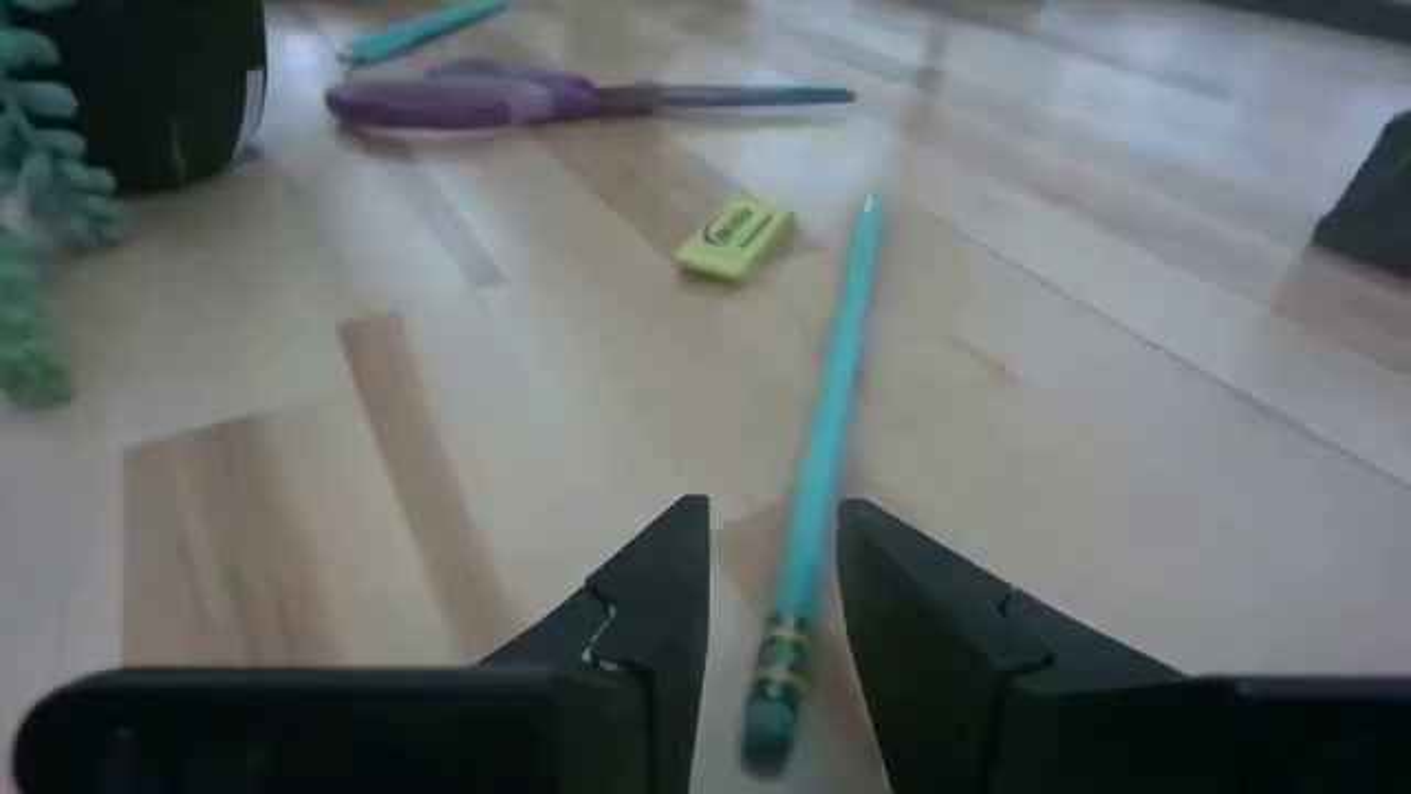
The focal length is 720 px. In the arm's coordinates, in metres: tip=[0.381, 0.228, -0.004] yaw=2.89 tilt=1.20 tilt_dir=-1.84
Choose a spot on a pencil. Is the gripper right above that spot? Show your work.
Pencil: at (819, 477)
Where the gripper would land: (766, 588)
Gap right in the image ≈ 0.012 m
Gap up in the image ≈ 0.026 m
Image right, in the arm's axes = (cos(yaw), sin(yaw)) = (cos(2.89), sin(2.89)) = (-0.969, 0.249)
Image up, in the arm's axes = (-sin(yaw), cos(yaw)) = (-0.249, -0.969)
Move = gap right · image right + gap up · image up = 0.012 · (-0.969, 0.249) + 0.026 · (-0.249, -0.969) = (-0.018, -0.022) m
New position = tip + move = (0.381, 0.228) + (-0.018, -0.022) = (0.363, 0.206) m
Length of the move = √((-0.018)² + (-0.022)²) = 0.028 m
Lined up (within 0.02 m)? 0.028 ≥ 0.02, so no
